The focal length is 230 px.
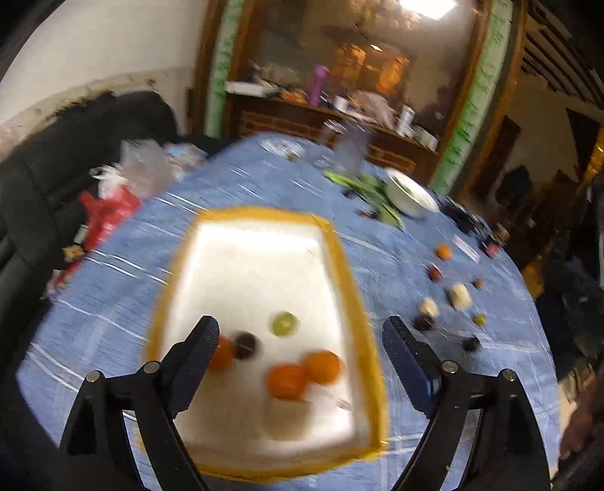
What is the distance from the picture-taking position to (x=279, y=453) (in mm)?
140

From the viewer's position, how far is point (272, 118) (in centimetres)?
108.5

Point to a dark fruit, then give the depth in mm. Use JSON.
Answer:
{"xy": [246, 345], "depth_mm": 194}

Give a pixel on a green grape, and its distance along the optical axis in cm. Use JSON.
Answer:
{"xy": [284, 324], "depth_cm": 22.2}

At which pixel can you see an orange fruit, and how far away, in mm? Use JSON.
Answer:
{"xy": [223, 353], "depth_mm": 177}

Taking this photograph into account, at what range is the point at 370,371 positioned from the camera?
0.177m

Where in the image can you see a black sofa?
[45, 158]

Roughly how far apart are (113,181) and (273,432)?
824 millimetres

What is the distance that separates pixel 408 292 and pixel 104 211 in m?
0.756

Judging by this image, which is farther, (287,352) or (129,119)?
(129,119)

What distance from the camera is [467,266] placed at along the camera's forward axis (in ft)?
1.374

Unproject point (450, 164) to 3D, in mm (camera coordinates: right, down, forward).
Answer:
(933, -557, 1141)

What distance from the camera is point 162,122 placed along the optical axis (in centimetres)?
91.0

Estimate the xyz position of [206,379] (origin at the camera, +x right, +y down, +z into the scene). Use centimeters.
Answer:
(-8.5, 11.3, 17.6)

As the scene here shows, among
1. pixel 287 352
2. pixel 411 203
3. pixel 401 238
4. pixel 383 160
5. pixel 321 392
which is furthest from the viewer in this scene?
pixel 383 160

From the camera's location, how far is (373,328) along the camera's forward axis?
25.8 centimetres

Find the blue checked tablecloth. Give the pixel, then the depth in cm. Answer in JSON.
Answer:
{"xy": [125, 287], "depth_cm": 20.5}

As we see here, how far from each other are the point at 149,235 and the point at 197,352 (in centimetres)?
25.9

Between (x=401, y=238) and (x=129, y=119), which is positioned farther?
(x=129, y=119)

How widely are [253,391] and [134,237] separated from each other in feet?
0.816

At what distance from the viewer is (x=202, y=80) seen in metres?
1.039

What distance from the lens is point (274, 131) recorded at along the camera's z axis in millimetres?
1127
